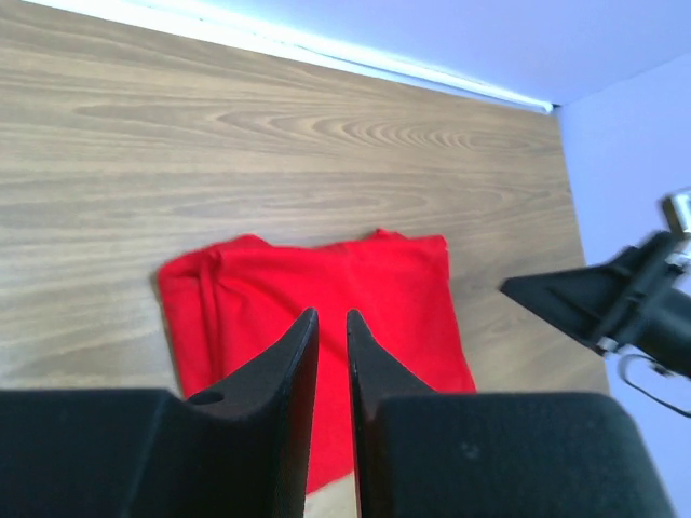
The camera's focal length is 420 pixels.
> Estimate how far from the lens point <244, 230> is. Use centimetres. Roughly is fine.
Maybe 34 centimetres.
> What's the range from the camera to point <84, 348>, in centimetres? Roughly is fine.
The depth is 26 centimetres.
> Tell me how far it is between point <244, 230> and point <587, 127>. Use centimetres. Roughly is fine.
My estimate is 64 centimetres.
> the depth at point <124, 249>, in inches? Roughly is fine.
11 inches or so.
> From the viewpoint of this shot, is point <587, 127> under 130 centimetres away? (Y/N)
Y
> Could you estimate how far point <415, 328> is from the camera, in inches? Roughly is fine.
Estimated at 16 inches.
